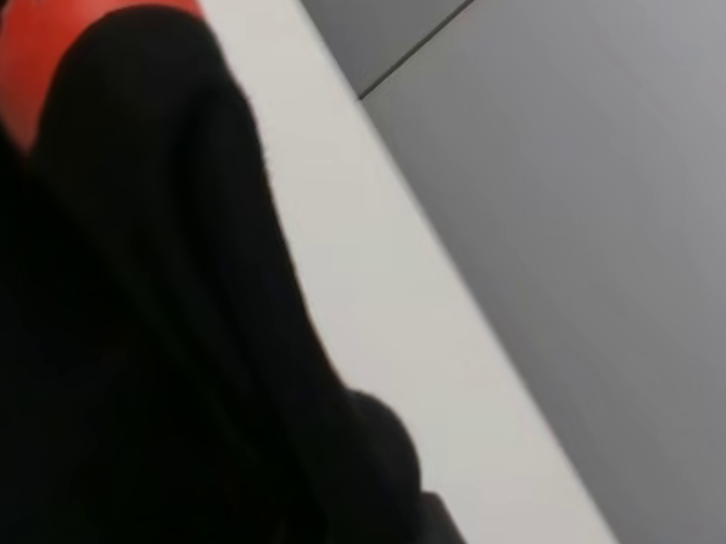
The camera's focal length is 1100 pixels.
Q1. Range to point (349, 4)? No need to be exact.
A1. About 61 cm.

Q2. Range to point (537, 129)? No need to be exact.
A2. About 56 cm.

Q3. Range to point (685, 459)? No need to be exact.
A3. About 58 cm.

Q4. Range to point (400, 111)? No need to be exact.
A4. About 62 cm.

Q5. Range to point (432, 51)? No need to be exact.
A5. About 58 cm.

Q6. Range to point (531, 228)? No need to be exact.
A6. About 59 cm.

